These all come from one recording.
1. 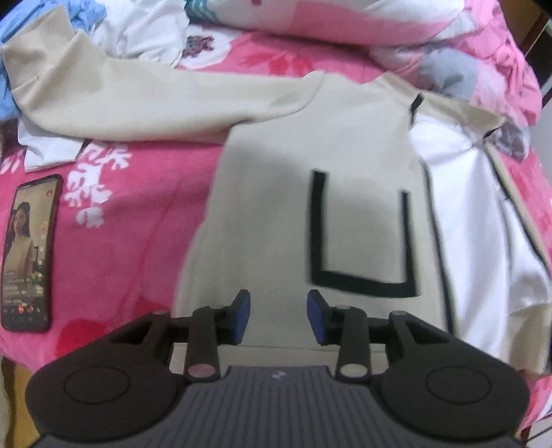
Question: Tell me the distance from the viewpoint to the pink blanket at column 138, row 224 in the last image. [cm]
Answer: About 20.0 cm

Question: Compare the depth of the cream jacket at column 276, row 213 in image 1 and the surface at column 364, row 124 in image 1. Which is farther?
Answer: The surface at column 364, row 124 in image 1

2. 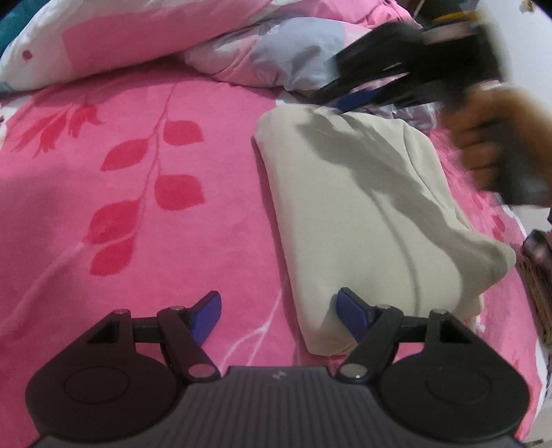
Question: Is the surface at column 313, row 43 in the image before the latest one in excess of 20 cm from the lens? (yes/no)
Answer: Yes

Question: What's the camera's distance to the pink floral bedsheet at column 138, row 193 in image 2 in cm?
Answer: About 18.6 cm

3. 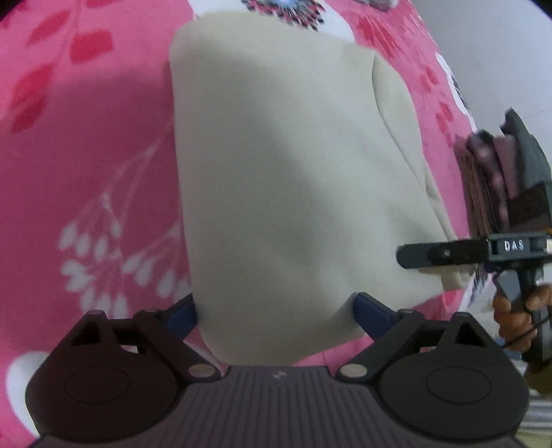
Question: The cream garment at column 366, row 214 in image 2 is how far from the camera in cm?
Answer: About 17.7 cm

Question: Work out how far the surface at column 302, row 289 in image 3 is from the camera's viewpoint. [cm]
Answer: About 14.3 cm

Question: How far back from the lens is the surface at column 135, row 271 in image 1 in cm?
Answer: About 18.6 cm

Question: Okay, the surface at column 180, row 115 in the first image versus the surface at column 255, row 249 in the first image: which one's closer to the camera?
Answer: The surface at column 255, row 249 in the first image

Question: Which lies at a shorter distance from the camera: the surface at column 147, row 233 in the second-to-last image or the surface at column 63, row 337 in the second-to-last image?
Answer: The surface at column 63, row 337 in the second-to-last image

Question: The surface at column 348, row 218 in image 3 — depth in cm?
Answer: About 15.7 cm

